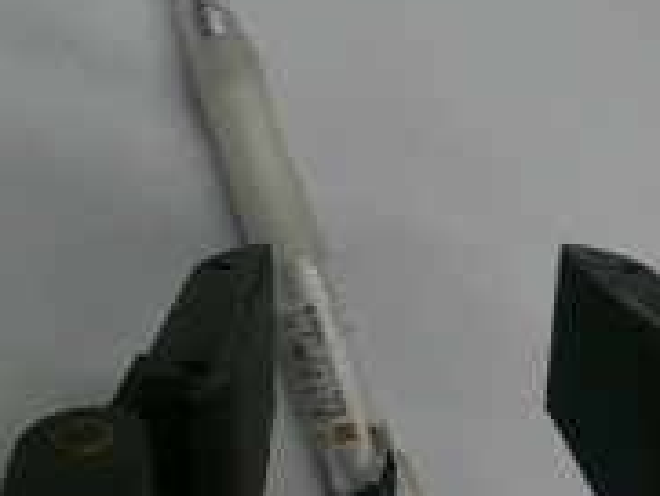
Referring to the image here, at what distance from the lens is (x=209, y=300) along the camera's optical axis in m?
0.089

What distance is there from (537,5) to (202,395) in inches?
5.76

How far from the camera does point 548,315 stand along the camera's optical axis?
16.8 centimetres

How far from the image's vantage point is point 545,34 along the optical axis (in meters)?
0.185

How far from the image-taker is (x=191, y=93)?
0.142 m

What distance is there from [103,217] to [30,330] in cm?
2.1

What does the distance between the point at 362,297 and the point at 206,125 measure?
42 mm

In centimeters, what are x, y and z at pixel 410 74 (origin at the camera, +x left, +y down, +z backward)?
(-1.7, -3.5, -16.5)

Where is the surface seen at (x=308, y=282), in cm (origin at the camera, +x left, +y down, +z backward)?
(0.4, 0.6, -13.6)

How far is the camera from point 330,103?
6.07 inches

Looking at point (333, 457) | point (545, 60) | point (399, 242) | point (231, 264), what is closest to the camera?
point (231, 264)

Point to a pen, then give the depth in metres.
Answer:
(289, 257), 0.136 metres

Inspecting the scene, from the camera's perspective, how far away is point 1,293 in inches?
4.72

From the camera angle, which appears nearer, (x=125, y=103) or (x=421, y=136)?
(x=125, y=103)

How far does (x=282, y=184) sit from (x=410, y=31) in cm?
5.0

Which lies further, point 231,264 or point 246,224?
point 246,224

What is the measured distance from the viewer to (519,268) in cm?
16.6

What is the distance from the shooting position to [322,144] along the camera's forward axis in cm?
15.2
